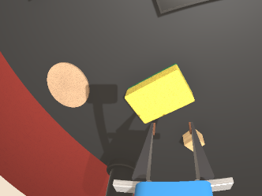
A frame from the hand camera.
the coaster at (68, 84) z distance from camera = 32.4 cm
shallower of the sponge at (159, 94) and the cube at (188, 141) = the sponge
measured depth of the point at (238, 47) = 23.7 cm
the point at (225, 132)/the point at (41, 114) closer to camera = the point at (225, 132)
